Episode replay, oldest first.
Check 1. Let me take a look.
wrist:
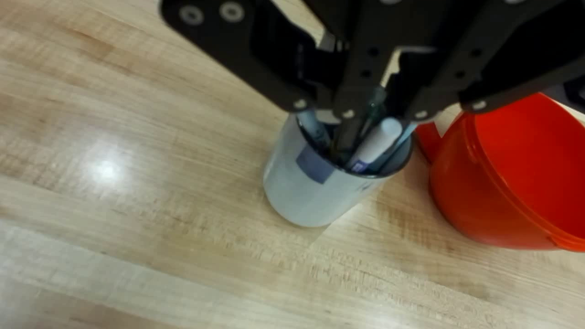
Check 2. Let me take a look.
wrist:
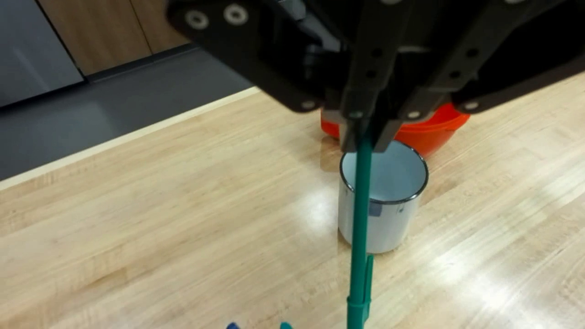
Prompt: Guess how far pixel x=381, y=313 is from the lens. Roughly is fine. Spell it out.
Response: Thirty-one centimetres.

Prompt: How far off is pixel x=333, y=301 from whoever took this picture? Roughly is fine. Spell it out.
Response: Thirty-two centimetres.

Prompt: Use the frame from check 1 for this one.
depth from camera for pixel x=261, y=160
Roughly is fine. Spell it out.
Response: Twenty-four centimetres.

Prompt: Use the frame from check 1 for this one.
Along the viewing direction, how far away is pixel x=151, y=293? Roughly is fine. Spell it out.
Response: Eighteen centimetres.

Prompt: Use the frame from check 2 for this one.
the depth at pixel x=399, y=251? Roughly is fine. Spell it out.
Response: Thirty-five centimetres.

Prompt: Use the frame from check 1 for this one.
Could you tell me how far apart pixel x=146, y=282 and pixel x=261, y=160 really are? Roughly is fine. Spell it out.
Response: Ten centimetres.

